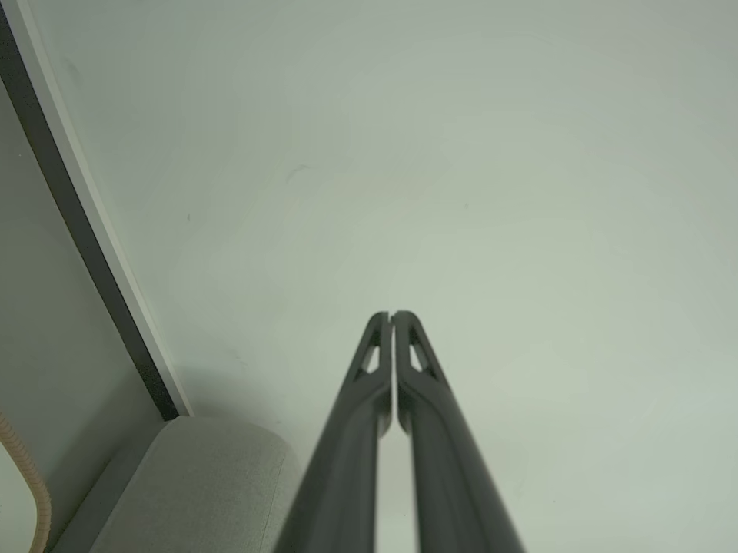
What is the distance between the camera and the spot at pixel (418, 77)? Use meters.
It's about 0.426 m away.
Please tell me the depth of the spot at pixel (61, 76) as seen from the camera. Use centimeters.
Looks like 46.0 cm.
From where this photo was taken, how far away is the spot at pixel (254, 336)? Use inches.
About 27.9 in from the camera.
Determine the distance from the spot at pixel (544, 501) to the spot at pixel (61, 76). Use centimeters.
It comes to 110.7 cm.
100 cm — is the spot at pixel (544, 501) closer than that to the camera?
Yes.
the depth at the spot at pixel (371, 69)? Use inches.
I'd say 16.8 in.
